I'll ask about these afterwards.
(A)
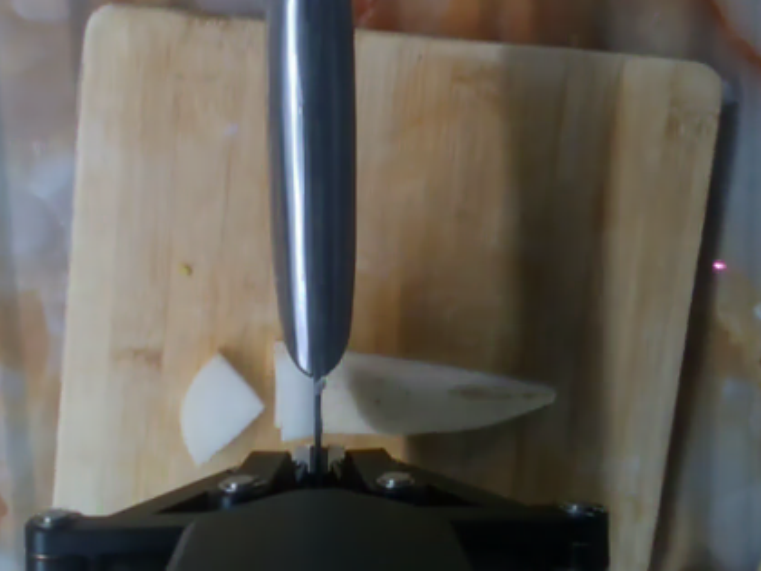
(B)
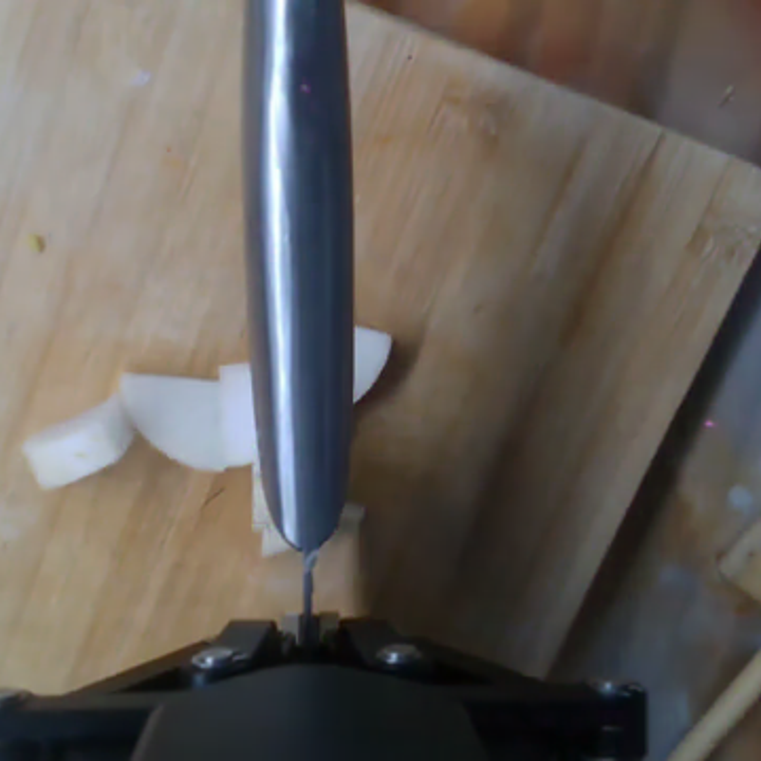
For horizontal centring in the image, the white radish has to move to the right.
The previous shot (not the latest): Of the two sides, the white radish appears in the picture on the left.
